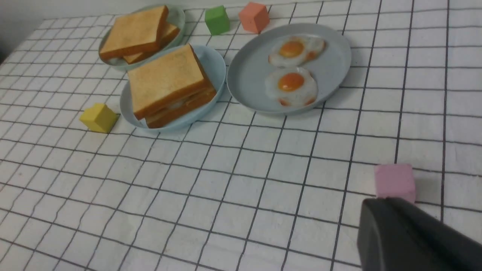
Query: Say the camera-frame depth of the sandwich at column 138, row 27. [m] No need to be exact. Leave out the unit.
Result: 0.65
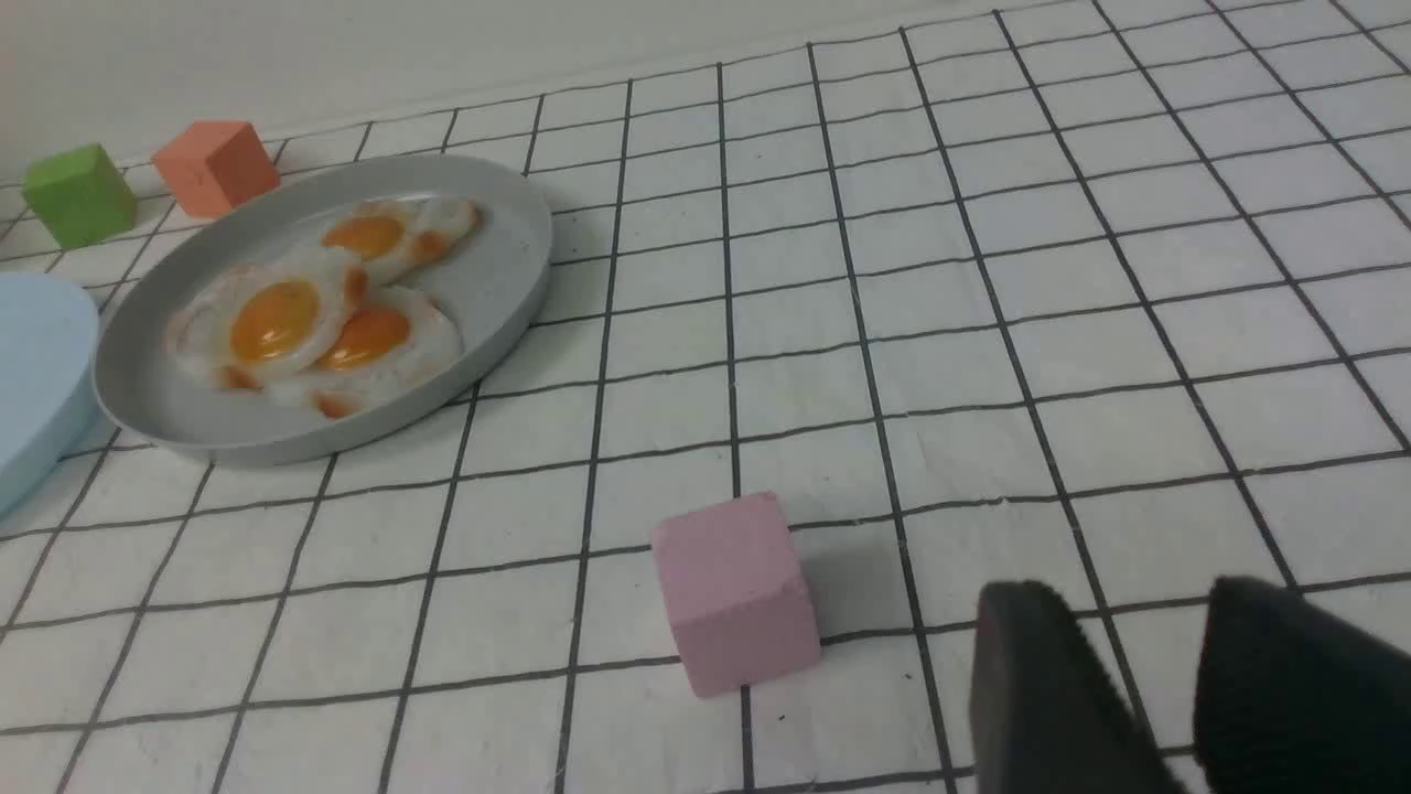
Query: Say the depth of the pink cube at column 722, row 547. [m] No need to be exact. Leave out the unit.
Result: 0.25
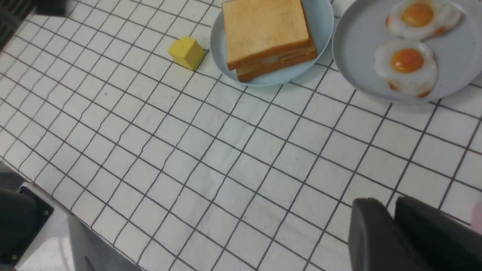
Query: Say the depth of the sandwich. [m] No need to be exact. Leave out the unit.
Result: 0.46
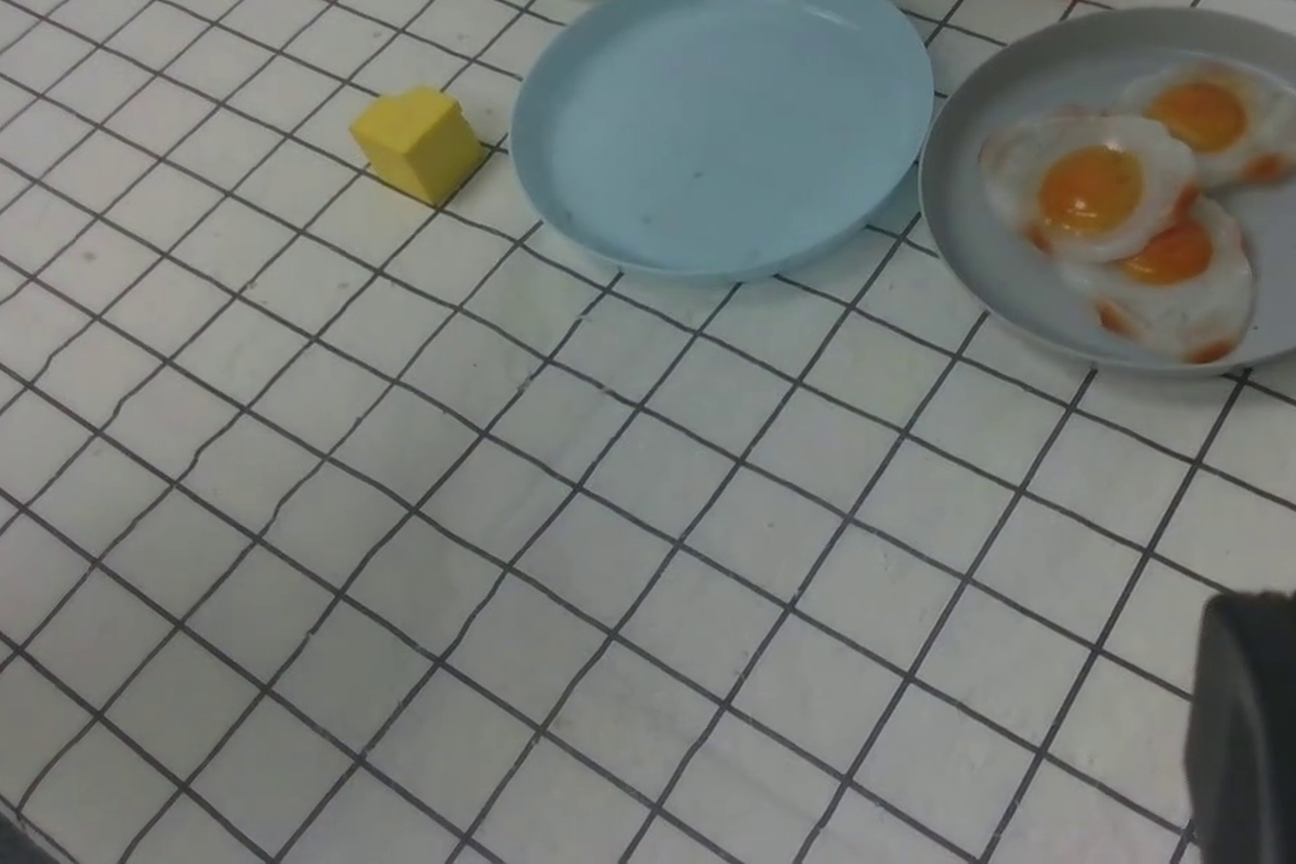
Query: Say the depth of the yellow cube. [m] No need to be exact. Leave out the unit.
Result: 0.55
